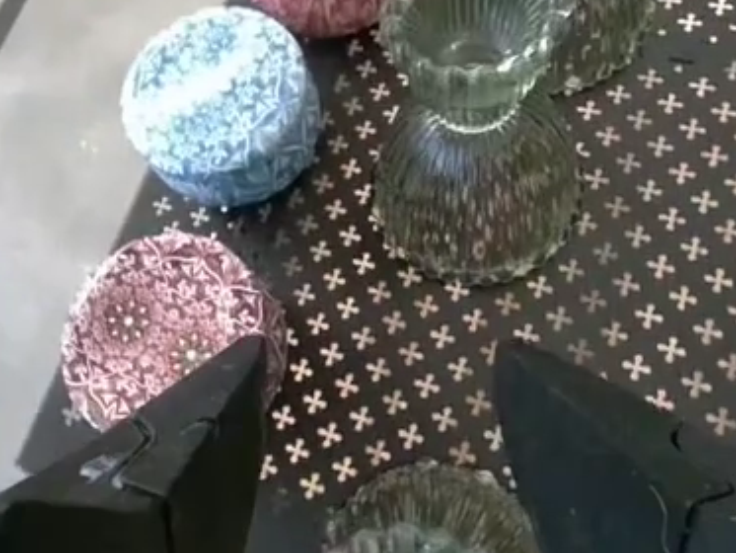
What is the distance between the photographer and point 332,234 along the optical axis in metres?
0.26

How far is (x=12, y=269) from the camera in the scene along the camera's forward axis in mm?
308

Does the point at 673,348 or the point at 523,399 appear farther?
the point at 673,348

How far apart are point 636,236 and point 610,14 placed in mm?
95

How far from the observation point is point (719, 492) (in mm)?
61

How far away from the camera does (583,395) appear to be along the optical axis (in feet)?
0.27

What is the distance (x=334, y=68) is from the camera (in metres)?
0.28

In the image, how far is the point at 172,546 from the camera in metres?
0.06

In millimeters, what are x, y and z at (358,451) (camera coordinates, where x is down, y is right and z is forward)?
(63, -4, 230)

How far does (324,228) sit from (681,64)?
0.16m

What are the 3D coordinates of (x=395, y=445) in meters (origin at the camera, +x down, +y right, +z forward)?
(0.060, 0.009, 0.229)

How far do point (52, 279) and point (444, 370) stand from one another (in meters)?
0.20

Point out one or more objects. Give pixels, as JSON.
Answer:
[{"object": "clear glass holder", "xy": [421, 550]}]

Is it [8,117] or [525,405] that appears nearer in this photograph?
[525,405]

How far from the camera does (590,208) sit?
0.837 feet

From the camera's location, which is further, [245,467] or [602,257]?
[602,257]

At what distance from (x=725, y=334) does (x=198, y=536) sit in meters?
0.22

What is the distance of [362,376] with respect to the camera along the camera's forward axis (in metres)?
0.24
